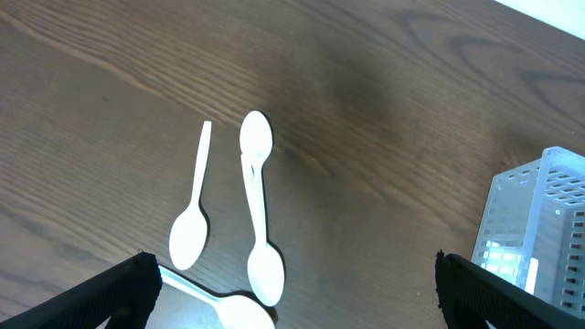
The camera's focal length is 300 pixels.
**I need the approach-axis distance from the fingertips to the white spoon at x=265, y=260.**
6.9 inches in the pointing direction.

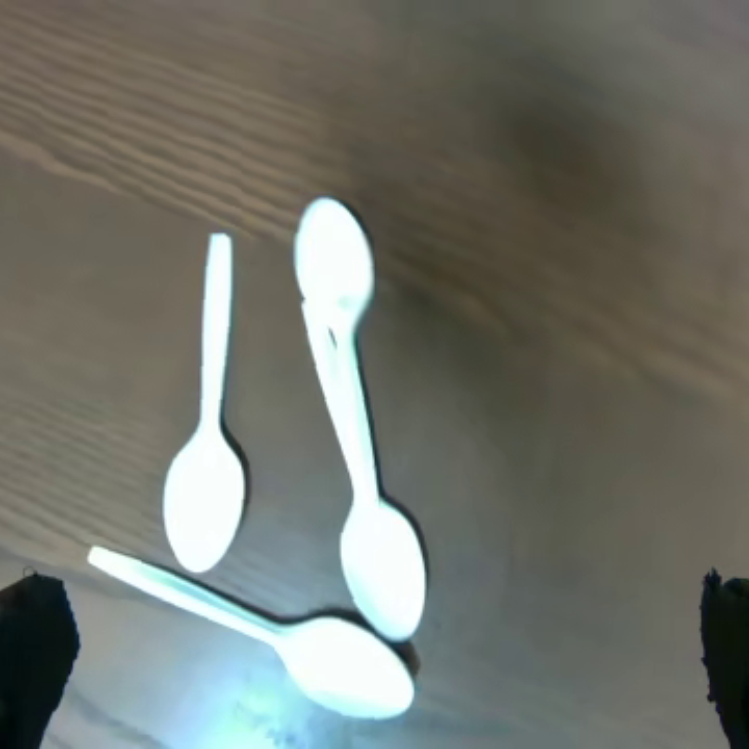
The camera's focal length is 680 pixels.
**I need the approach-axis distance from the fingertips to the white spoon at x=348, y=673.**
6.1 inches in the pointing direction.

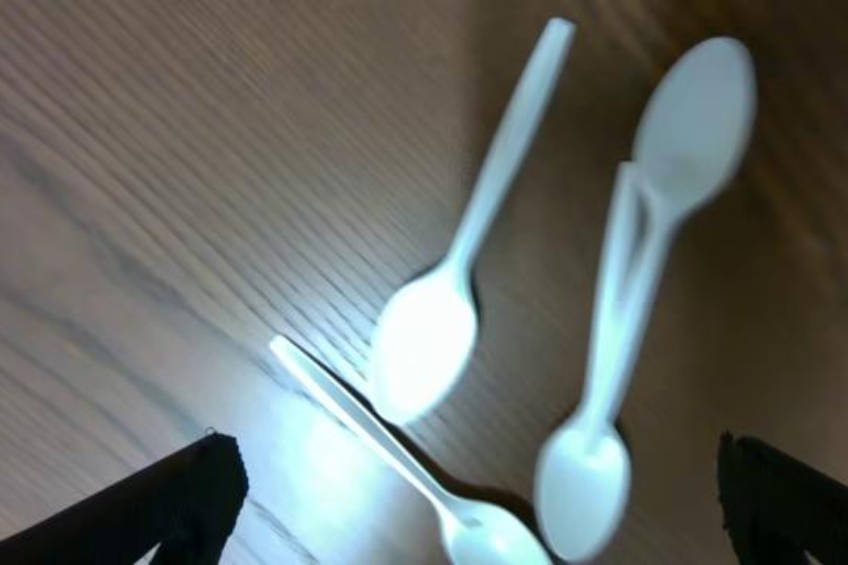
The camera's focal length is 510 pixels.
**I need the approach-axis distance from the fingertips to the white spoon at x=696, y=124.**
5.0 inches in the pointing direction.

